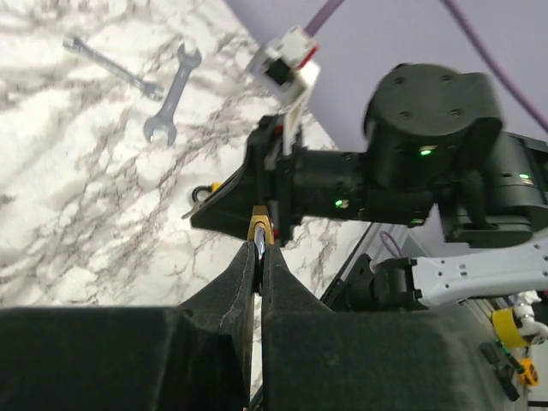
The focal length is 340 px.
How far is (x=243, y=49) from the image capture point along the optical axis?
2.298ft

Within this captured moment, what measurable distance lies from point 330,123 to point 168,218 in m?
0.459

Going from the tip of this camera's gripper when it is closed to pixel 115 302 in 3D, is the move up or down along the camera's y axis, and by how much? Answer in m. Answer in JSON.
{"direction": "down", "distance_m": 0.091}

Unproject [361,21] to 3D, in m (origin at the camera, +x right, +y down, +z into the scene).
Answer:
(0.162, -0.355, 0.629)

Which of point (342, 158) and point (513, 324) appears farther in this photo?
point (513, 324)

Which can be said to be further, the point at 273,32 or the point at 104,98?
the point at 273,32

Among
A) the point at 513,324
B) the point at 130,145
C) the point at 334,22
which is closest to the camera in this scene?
the point at 130,145

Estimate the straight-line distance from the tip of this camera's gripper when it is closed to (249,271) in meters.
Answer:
0.040

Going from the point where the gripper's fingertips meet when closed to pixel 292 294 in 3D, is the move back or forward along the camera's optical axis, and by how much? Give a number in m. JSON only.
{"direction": "back", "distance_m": 0.060}

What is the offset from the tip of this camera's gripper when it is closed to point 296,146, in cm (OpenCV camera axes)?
(2.2, -6.7, 11.1)

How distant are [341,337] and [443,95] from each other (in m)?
0.193

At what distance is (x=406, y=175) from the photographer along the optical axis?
21.0 centimetres

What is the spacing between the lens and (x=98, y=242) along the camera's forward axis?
0.408m

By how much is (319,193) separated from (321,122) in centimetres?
56.5

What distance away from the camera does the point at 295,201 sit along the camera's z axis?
0.264 m

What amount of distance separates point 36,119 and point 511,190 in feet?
1.678

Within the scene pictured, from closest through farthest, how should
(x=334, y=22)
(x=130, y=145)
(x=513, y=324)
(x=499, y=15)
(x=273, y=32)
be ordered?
(x=130, y=145) → (x=499, y=15) → (x=334, y=22) → (x=273, y=32) → (x=513, y=324)

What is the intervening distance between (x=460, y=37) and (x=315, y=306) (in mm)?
651

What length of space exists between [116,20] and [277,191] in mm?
494

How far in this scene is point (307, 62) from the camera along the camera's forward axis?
22.9cm

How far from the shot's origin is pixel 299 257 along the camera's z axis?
57.7 cm

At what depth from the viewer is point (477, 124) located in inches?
7.18

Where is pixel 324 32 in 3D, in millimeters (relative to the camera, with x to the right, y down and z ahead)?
(99, -359, 674)

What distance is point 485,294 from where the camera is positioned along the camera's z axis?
443mm

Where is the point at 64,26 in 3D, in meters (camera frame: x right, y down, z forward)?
(-0.311, -0.270, 0.488)

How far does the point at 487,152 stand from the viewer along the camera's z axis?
7.97 inches

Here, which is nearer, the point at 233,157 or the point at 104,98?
the point at 104,98
